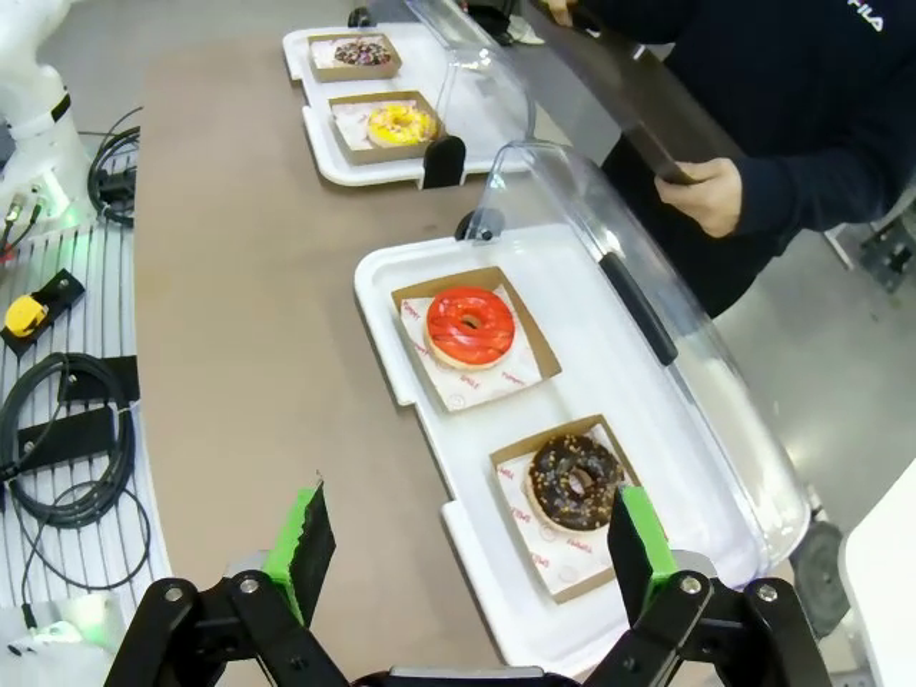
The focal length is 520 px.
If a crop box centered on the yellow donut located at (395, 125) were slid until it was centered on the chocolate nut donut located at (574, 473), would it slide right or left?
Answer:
Right.
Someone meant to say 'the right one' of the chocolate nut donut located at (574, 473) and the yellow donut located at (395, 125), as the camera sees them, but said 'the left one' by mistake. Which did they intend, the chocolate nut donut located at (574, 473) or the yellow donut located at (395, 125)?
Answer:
The chocolate nut donut.
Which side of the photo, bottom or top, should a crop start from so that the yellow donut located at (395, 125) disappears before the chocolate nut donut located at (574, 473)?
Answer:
Top.
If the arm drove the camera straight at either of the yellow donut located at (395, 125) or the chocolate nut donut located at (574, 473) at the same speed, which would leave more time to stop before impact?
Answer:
The yellow donut.
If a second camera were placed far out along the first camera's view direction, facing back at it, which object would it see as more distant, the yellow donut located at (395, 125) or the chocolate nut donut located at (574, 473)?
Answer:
The chocolate nut donut.
